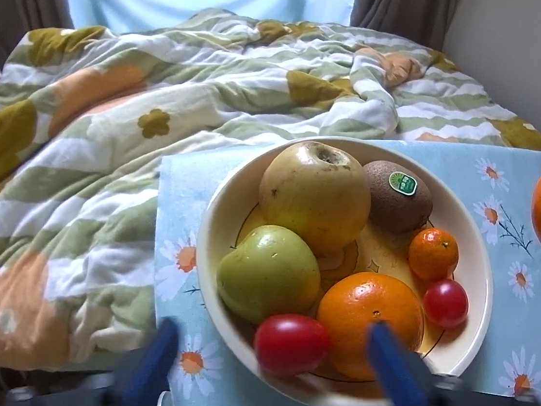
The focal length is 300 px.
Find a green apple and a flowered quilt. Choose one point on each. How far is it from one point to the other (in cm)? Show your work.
Green apple: at (270, 276), depth ≈ 14.2 cm
Flowered quilt: at (23, 238), depth ≈ 40.5 cm
Gap in the image plane ≈ 46.4 cm
Depth gap = 40.5 - 14.2 = 26.3 cm
Distance = sqrt(gap in the image plane^2 + depth gap^2) = sqrt(46.4^2 + 26.3^2) = 53.3 cm
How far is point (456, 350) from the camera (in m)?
0.150
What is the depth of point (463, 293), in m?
0.164
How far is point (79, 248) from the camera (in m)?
0.406
